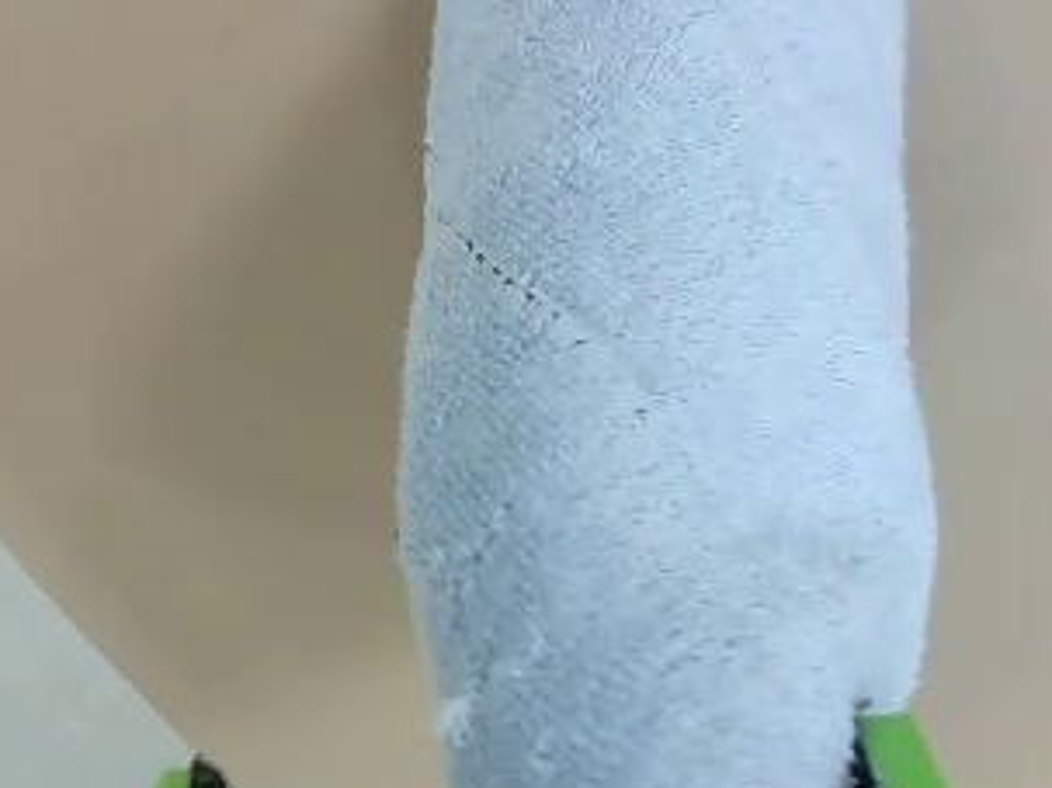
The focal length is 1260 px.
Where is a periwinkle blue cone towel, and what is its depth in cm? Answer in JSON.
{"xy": [668, 487], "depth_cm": 13.5}
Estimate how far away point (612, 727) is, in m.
0.128
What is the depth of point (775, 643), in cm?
12.8
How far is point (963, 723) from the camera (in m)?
0.305
